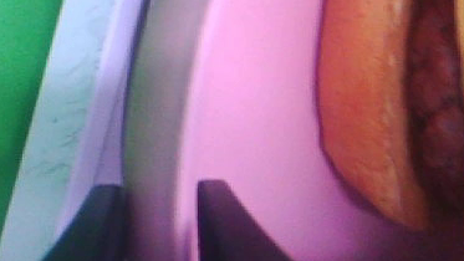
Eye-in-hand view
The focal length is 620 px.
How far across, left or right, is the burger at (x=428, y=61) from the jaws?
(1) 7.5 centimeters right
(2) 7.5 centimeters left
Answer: (1)
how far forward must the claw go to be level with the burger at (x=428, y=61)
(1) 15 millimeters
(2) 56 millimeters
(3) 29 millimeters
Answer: (2)
